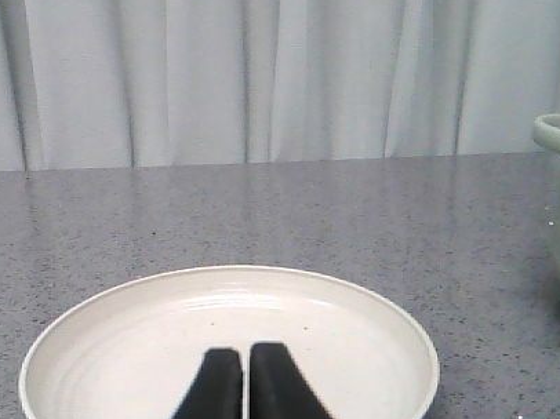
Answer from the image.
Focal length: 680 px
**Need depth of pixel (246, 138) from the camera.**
I'd say 78.8 cm.

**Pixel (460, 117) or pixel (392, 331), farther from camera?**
Pixel (460, 117), by depth.

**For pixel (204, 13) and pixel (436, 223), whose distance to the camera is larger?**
Pixel (204, 13) sits farther back.

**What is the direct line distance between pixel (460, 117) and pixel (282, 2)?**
Estimated: 24.5 cm.

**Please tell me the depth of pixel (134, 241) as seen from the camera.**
55.2 cm.

